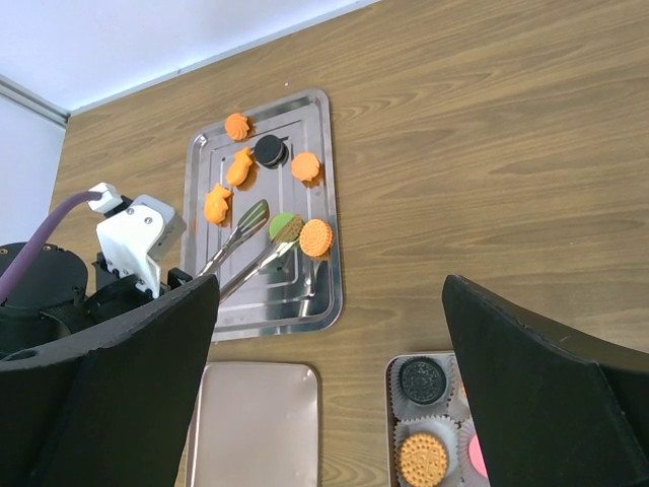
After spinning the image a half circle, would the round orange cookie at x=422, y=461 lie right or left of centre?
left
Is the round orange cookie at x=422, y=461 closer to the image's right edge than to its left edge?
yes
